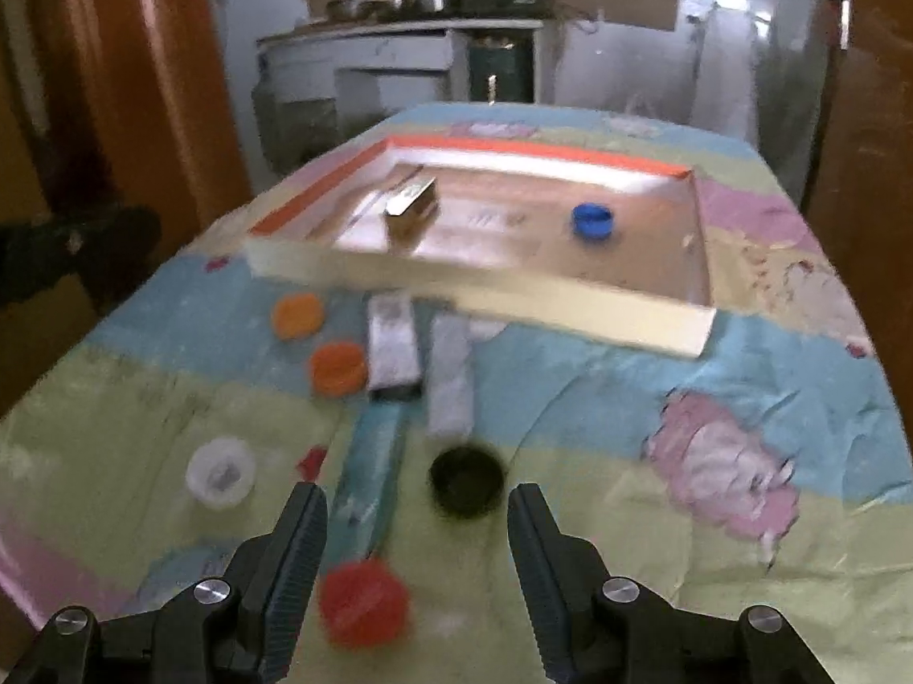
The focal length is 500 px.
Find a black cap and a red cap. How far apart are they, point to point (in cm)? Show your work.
Black cap: pixel (467, 481), depth: about 19.1 cm
Red cap: pixel (364, 600), depth: about 14.6 cm
Offset in the image plane: about 4.7 cm
Depth offset = 19.1 - 14.6 = 4.5 cm
Total distance = sqrt(offset in the image plane^2 + depth offset^2) = sqrt(4.7^2 + 4.5^2) = 6.5 cm
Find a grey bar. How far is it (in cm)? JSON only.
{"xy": [452, 379], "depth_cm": 21.9}
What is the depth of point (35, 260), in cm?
9.2
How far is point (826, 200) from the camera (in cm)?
78.6
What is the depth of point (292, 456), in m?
0.218
